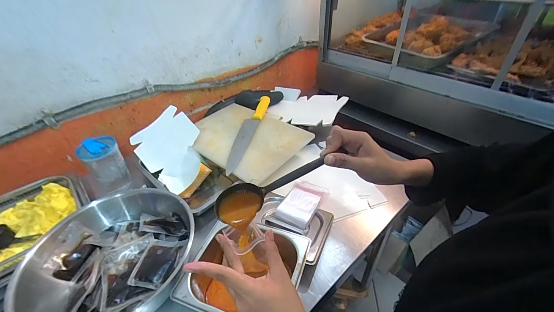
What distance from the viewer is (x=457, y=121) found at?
2.314 ft

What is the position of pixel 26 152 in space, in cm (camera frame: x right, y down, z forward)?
(-66.1, -1.1, 66.5)

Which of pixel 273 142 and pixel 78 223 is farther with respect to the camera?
pixel 273 142

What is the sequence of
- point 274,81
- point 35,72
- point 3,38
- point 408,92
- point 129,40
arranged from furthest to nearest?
point 274,81 → point 408,92 → point 129,40 → point 35,72 → point 3,38

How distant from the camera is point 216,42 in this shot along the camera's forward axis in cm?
84.5

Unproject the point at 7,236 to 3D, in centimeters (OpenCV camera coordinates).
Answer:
(-54.5, 16.3, 50.9)

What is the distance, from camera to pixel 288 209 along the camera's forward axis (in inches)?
21.96

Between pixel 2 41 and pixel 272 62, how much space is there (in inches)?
29.46

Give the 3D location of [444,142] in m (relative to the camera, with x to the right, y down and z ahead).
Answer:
(0.489, -0.040, 0.740)

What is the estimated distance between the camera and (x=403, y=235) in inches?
47.11

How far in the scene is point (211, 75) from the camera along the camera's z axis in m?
0.89

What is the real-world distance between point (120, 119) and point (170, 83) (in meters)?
0.19

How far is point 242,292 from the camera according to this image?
0.853ft

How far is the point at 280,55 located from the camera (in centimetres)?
102.8

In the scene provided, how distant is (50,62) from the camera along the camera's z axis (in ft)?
2.02

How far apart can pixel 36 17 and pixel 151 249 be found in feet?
1.94

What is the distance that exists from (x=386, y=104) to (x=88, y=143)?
2.809 ft

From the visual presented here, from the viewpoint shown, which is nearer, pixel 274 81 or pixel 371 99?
pixel 371 99

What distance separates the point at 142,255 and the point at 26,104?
52.0 centimetres

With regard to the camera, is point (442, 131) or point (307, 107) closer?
point (442, 131)

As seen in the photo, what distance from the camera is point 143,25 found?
705 mm

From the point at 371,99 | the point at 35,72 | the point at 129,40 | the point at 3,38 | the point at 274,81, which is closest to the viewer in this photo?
the point at 3,38

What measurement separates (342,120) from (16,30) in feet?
2.92
